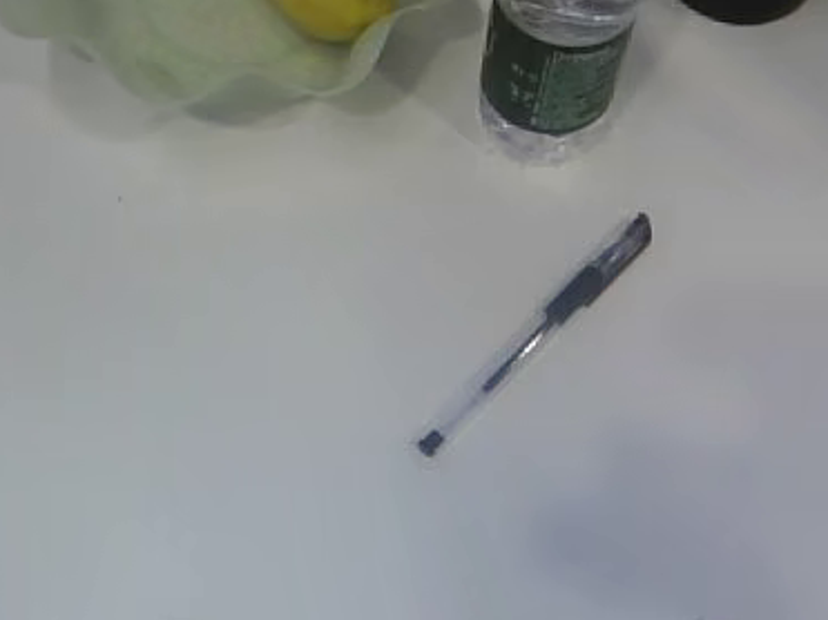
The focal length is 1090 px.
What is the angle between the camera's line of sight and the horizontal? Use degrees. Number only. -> 62
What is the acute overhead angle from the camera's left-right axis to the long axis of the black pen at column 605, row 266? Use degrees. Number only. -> 46
